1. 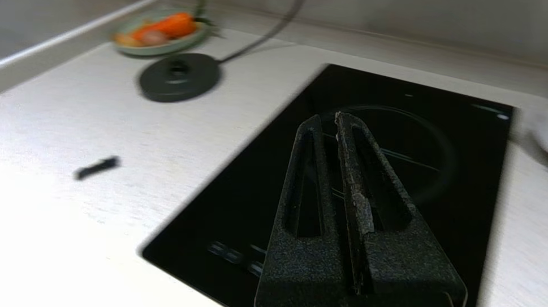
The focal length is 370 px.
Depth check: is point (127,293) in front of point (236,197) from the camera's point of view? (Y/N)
Y
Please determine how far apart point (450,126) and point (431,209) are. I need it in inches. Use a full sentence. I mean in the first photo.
Taking depth into account, point (450,126) and point (431,209) are 5.9 inches apart.
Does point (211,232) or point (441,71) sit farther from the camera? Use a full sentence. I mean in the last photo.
Looking at point (211,232) and point (441,71), the one further back is point (441,71).
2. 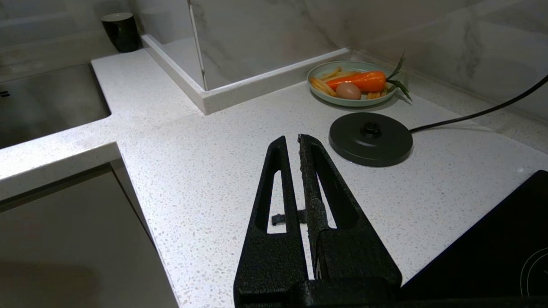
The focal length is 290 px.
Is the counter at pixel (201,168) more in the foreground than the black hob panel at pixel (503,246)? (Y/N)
N
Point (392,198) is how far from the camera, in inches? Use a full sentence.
In this image, the depth of point (392,198) is roughly 16.1 inches.
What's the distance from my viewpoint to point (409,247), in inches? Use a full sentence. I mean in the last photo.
From the look of it, point (409,247) is 13.8 inches from the camera.
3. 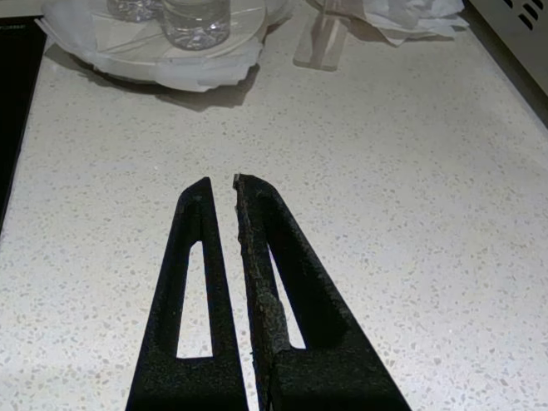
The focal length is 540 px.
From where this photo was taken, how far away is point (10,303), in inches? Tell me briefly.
Point (10,303) appears at a camera distance of 13.5 inches.
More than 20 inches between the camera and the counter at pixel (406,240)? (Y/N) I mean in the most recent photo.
N
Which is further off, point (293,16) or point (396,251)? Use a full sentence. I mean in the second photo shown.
Of point (293,16) and point (396,251), the more distant from the viewpoint is point (293,16).
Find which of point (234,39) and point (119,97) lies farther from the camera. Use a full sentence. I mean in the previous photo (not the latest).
Checking point (234,39) against point (119,97), the farther from the camera turns out to be point (119,97).
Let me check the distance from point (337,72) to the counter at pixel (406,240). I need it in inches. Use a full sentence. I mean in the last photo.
The segment joining point (337,72) and the counter at pixel (406,240) has a length of 8.4 inches.
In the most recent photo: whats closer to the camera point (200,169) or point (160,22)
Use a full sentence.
Checking point (200,169) against point (160,22), the one with less depth is point (200,169).
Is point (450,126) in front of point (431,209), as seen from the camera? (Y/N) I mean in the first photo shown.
N
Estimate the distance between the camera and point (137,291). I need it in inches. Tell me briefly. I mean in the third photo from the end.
Point (137,291) sits 14.0 inches from the camera.
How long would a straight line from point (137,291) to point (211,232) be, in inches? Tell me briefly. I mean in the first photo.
The distance separating point (137,291) and point (211,232) is roughly 3.4 inches.
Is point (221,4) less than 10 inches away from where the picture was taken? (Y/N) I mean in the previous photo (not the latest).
N
